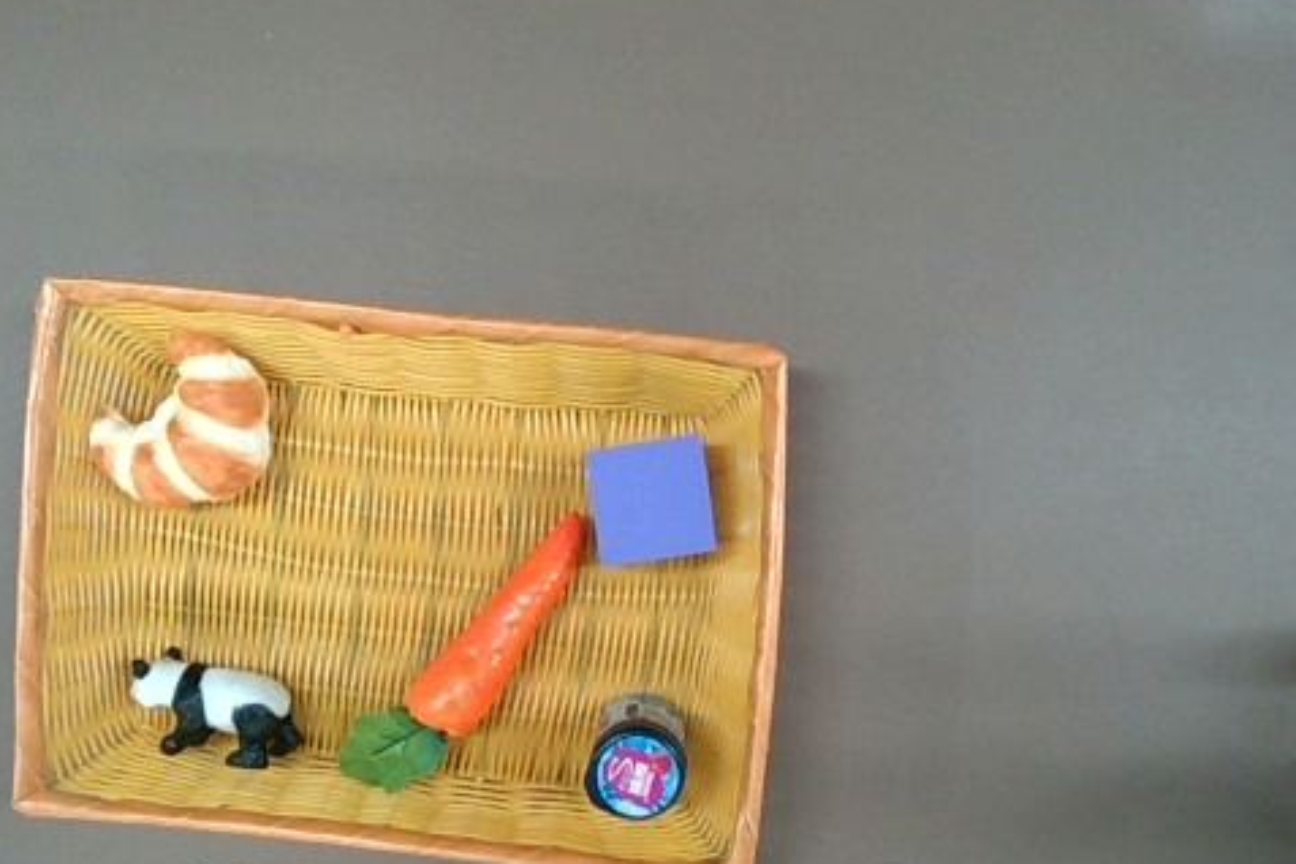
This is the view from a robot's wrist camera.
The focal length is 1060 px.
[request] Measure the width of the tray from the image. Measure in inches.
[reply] 10.9 inches
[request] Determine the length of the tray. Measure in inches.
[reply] 15.7 inches
